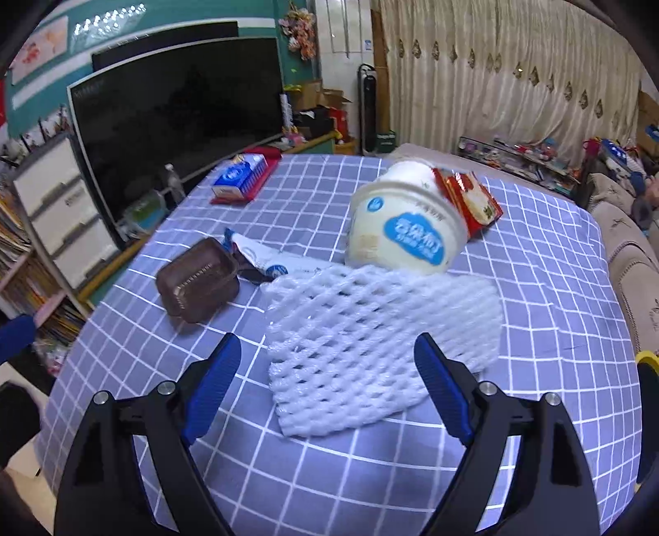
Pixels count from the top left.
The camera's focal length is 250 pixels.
| range to the white paper tub @ column 406, row 231 | 145 millimetres |
| the surface at column 161, row 144 depth value | 1039 millimetres |
| the surface at column 368, row 474 / the surface at column 207, row 131 distance | 1663 millimetres |
